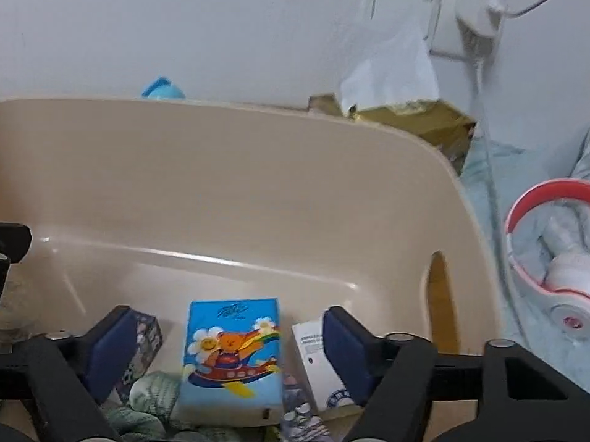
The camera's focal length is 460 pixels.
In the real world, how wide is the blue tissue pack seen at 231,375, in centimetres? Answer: around 4.6 centimetres
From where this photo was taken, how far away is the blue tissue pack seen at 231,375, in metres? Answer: around 0.208 metres
